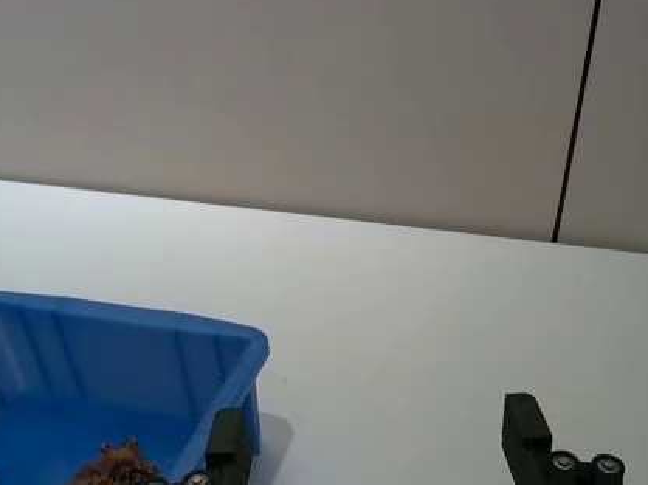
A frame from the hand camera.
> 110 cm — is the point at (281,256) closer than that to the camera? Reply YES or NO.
YES
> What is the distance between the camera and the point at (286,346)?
41.5 cm
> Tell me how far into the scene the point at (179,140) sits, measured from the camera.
56.7 cm
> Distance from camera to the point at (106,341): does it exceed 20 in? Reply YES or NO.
NO
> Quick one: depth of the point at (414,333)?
41.9 cm
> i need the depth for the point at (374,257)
49.4 cm
